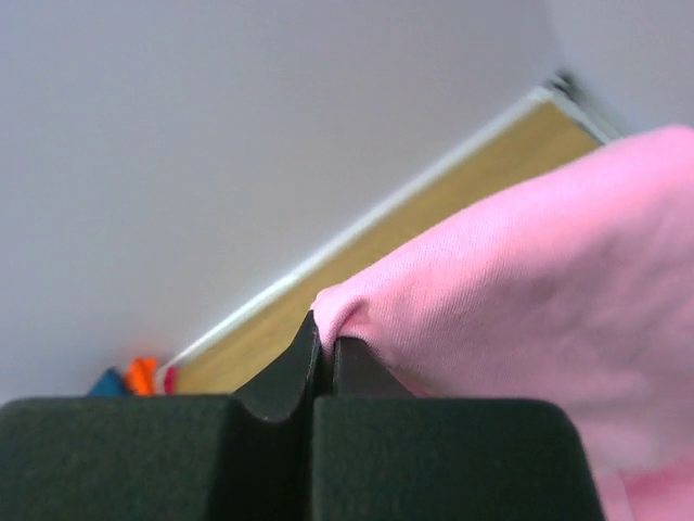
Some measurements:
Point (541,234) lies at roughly 129 millimetres from the camera.
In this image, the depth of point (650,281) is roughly 143 millimetres.
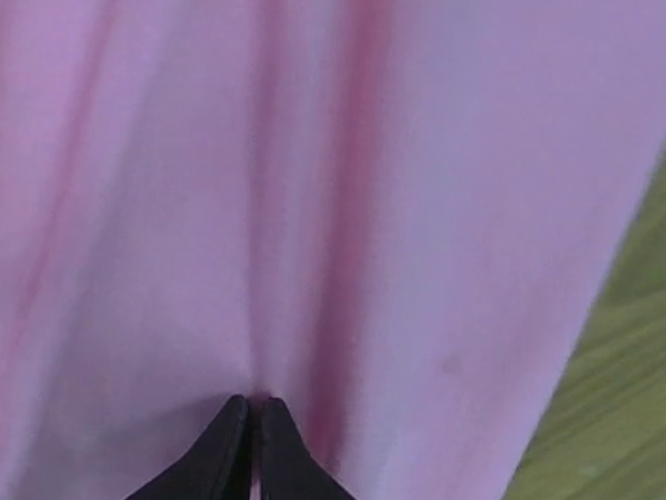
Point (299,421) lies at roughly 151 millimetres from the camera.
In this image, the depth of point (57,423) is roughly 135 millimetres.
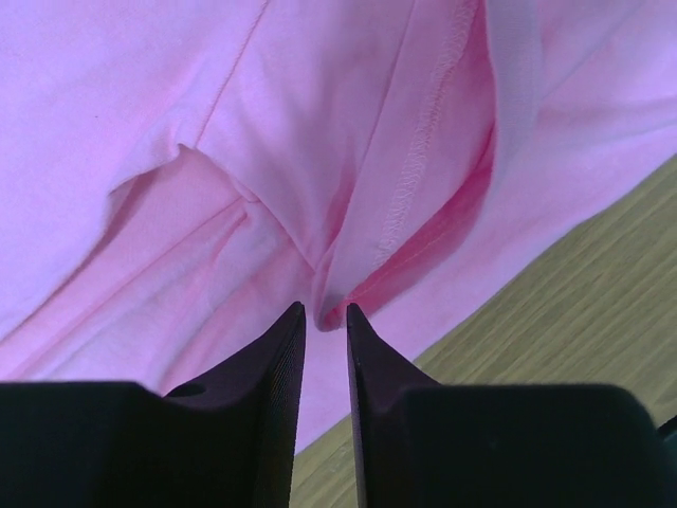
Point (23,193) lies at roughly 143 millimetres from the camera.
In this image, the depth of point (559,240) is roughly 187 millimetres.
